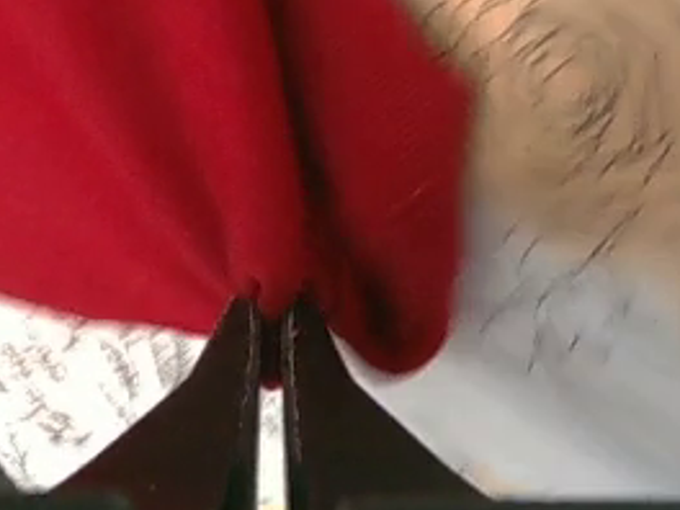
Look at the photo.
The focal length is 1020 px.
the spot at (163, 91)–the spot at (320, 289) distance (m) = 0.035
the spot at (191, 176) distance from the spot at (222, 385) (m) = 0.040
less depth (the spot at (222, 385) vs the spot at (537, 300)) = spot at (222, 385)
distance from camera to the spot at (163, 91) (m) = 0.131
Euclidean the spot at (475, 114)–the spot at (537, 300) (m) = 0.027
depth to the spot at (395, 207) (m) = 0.132
distance camera to the spot at (320, 289) (m) = 0.142
the spot at (475, 114) z distance from camera (m) = 0.125
